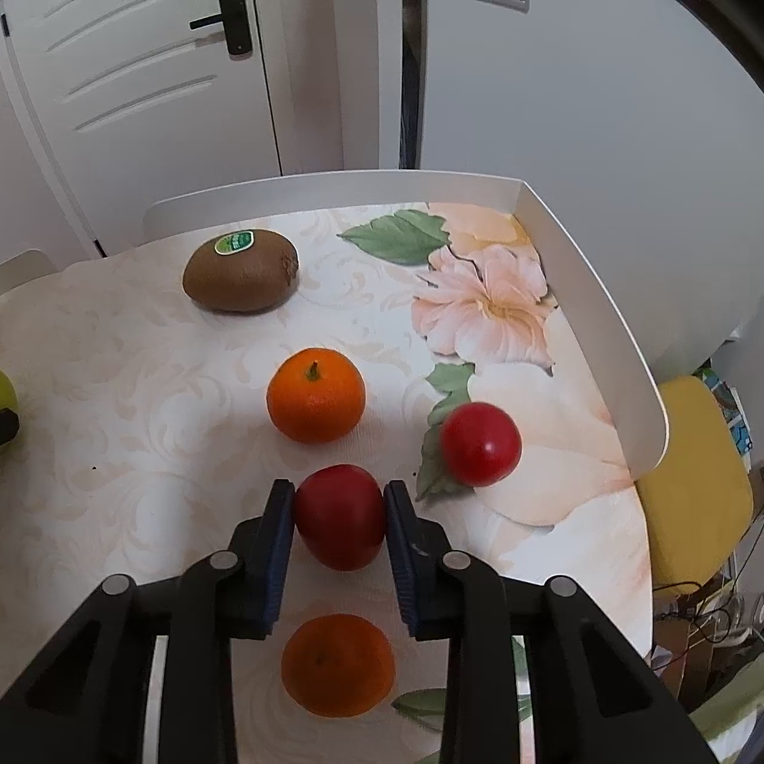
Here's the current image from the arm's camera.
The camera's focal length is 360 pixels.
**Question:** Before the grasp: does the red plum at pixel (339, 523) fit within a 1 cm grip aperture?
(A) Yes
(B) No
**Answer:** (B)

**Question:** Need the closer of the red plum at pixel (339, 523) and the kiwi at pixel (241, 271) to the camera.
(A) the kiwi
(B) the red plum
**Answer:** (B)

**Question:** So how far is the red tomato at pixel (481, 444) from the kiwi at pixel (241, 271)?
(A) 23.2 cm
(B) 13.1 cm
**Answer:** (B)

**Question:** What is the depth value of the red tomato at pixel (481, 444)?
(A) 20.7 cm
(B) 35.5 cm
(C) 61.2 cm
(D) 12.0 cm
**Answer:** (D)

